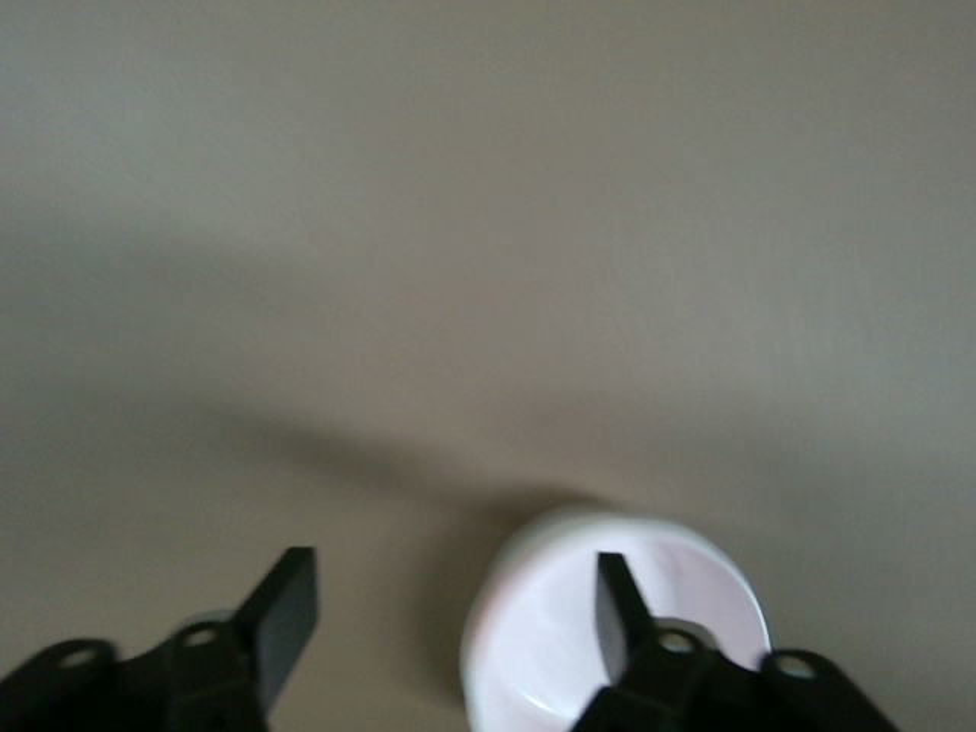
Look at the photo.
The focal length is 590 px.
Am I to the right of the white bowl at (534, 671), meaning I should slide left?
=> No
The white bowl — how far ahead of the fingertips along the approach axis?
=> The white bowl is 6.0 centimetres ahead.
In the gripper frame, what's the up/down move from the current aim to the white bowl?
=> Around 6.0 centimetres down, I think.
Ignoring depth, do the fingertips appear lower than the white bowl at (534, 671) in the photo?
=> No.
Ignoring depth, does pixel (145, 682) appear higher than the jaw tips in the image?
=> No.
